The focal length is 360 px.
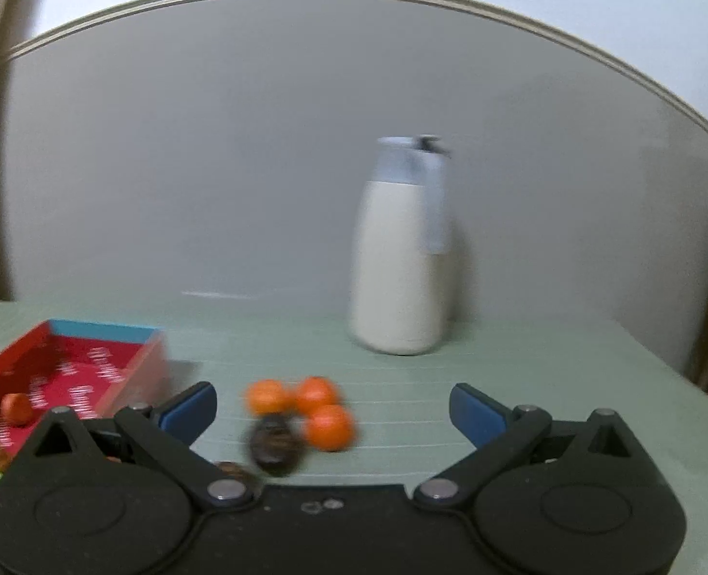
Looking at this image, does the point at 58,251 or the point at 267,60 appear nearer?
the point at 267,60

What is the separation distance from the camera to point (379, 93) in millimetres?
472

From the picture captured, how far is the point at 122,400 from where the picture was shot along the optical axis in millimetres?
231

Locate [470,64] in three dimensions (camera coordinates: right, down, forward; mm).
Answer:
(184, -345, 460)

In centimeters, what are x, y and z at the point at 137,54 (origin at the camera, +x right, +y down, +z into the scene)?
(-34.2, -38.6, 41.5)

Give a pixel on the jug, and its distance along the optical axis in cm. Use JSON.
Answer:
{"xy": [401, 258], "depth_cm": 40.5}

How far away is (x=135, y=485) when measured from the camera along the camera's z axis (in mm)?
48

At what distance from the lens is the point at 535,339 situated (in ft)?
1.658

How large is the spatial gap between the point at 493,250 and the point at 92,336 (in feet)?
1.884

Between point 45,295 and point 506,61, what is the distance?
93.5 cm

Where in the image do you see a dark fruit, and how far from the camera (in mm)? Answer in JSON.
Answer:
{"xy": [276, 444], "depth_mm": 244}

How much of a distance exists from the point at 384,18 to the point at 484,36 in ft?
0.530

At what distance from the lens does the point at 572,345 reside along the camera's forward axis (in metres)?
0.490

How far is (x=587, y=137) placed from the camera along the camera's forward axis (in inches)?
19.63

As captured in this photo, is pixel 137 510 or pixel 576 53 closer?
pixel 137 510

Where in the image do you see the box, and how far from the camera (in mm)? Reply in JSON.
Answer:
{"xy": [53, 384], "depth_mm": 283}

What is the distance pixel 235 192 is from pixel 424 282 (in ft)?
0.992

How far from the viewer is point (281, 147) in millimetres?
488

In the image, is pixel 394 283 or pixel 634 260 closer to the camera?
pixel 394 283

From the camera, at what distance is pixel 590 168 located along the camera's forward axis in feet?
1.692
